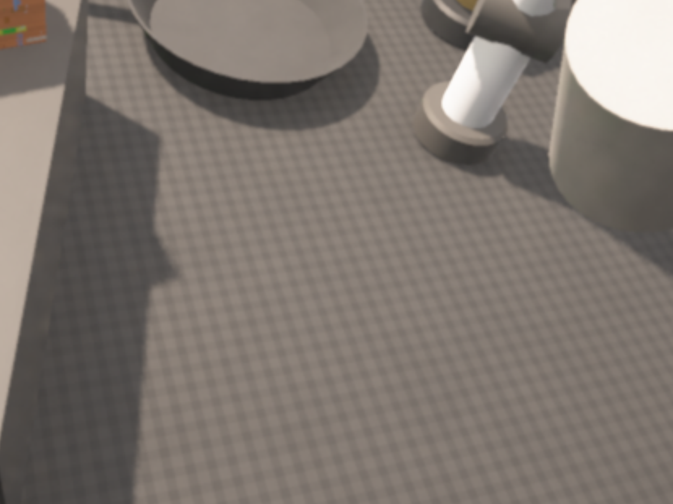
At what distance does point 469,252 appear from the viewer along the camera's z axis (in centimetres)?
68.9

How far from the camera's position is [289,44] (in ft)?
2.58

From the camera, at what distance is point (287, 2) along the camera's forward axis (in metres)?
0.83

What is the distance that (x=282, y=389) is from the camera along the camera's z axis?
21.96 inches

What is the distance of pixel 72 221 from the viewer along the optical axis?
59.1 centimetres

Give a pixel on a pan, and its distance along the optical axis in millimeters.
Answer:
[240,10], 799 millimeters

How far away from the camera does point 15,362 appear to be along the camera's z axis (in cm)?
36.9

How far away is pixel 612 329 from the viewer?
2.235 feet

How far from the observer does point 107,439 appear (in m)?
0.50
